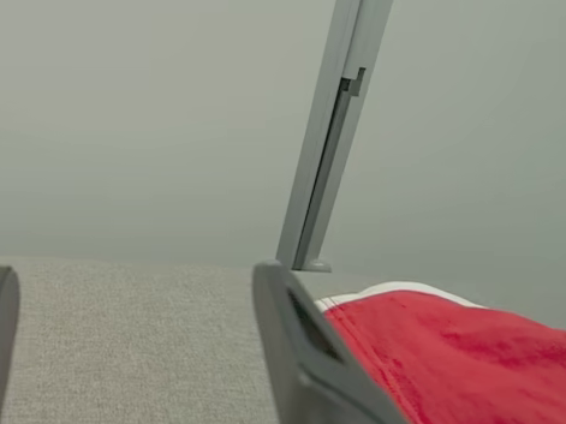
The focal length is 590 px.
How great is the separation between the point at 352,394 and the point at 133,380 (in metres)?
0.263

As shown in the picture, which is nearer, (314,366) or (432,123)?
(314,366)

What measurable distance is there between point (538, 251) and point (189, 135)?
0.540 metres

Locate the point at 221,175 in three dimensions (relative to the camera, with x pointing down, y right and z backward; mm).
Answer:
(-44, -76, -737)

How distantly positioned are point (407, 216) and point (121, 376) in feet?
1.986

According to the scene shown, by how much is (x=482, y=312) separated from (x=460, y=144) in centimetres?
50.0

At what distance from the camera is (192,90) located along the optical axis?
0.681m

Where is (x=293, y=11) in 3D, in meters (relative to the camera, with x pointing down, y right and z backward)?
(-0.226, 0.011, -0.686)

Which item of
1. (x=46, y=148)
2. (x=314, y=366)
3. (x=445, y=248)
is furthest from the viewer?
(x=445, y=248)

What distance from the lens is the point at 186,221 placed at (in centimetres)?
74.8

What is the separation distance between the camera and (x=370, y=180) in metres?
0.822

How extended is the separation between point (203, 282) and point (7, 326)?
0.360m

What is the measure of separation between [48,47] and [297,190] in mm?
356

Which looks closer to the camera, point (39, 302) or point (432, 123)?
point (39, 302)

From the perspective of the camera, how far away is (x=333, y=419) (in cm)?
7.6

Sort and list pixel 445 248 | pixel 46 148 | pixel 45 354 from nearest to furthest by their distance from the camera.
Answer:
1. pixel 45 354
2. pixel 46 148
3. pixel 445 248

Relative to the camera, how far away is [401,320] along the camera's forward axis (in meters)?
0.360

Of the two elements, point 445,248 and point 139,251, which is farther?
point 445,248

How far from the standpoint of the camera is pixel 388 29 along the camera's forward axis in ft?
2.444

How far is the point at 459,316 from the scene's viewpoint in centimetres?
36.4

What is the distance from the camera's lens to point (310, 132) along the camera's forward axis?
2.491 ft

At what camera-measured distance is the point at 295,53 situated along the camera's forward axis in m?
0.707

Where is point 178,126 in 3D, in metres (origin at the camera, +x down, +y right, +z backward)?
(-0.100, -0.122, -0.692)
